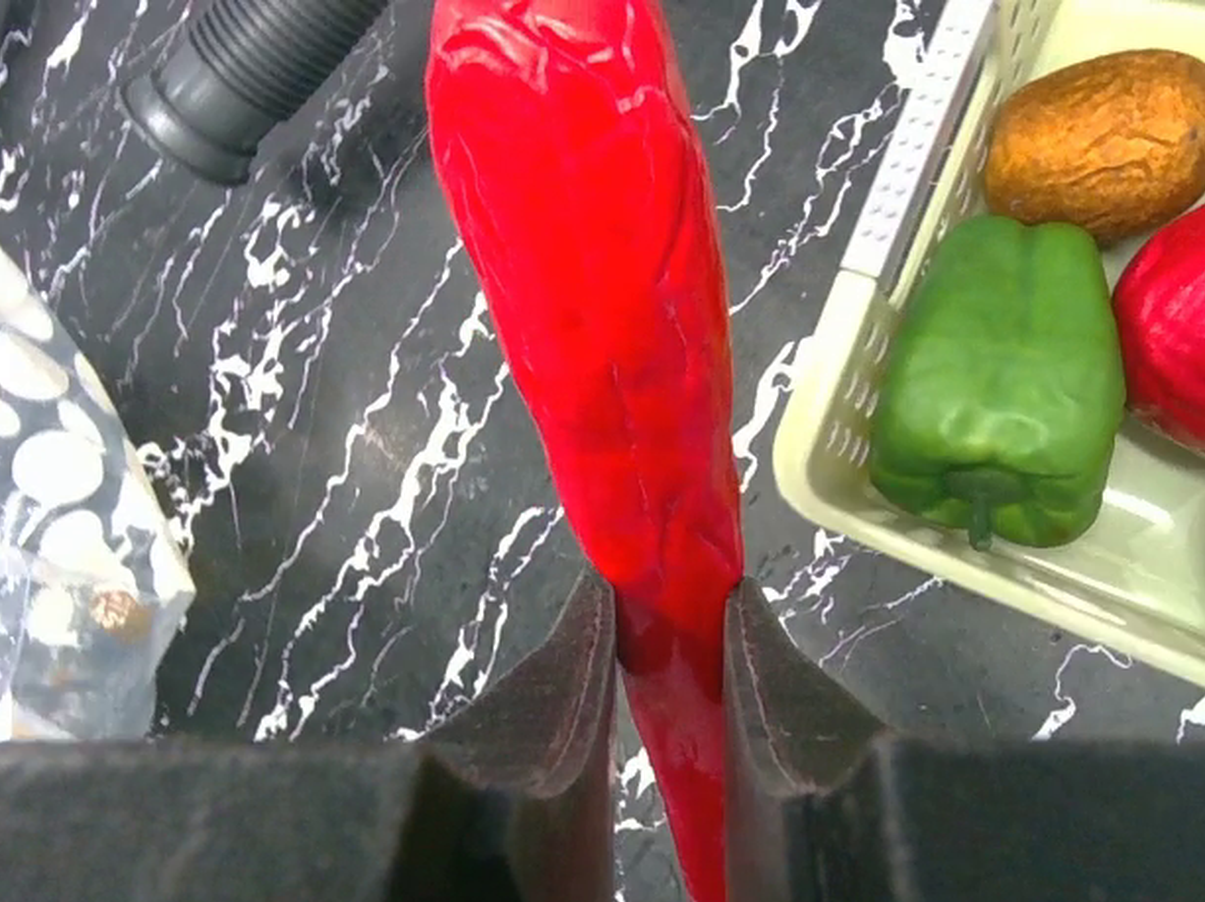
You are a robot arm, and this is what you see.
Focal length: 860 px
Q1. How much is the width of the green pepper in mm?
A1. Just about 62 millimetres.

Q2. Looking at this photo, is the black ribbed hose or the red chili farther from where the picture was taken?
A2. It would be the black ribbed hose.

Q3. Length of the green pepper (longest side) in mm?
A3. 91 millimetres end to end.

